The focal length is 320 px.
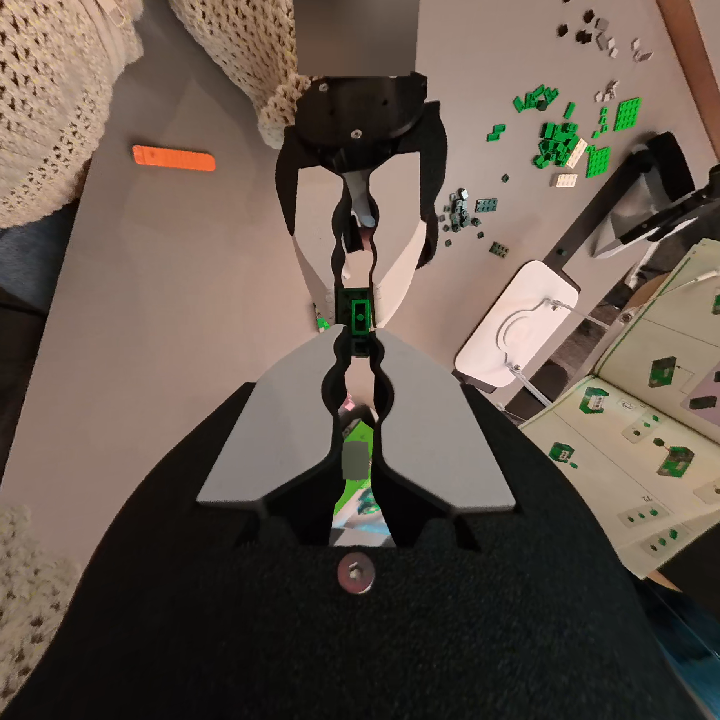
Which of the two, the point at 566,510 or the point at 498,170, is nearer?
the point at 566,510

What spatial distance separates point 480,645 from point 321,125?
0.704ft

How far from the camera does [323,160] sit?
0.181m

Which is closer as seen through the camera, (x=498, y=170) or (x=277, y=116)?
(x=277, y=116)

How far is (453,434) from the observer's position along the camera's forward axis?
0.259 ft

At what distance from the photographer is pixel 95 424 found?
445 mm

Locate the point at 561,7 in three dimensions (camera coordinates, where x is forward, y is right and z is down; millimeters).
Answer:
(345, 224, -393)

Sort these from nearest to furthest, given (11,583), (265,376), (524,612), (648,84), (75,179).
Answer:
(524,612) < (265,376) < (11,583) < (75,179) < (648,84)

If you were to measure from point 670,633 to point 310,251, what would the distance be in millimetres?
4182

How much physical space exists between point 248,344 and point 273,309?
6.4 centimetres

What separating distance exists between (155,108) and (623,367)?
1.912 ft

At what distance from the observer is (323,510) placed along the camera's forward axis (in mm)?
77

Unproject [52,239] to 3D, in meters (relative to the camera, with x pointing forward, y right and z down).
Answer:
(0.374, -0.367, -0.145)

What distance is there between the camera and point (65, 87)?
20.5 centimetres

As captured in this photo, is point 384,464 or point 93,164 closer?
point 384,464

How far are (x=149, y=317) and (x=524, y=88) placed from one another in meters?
0.538

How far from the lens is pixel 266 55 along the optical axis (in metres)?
0.241

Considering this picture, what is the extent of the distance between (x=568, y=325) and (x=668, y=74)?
0.373 m

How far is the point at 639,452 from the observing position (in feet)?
1.206

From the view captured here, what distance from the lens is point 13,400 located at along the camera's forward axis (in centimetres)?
44.8

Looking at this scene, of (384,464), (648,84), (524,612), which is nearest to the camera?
(524,612)

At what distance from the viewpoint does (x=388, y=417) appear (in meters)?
0.084

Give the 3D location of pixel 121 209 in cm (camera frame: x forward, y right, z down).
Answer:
(32.9, -25.1, -15.9)
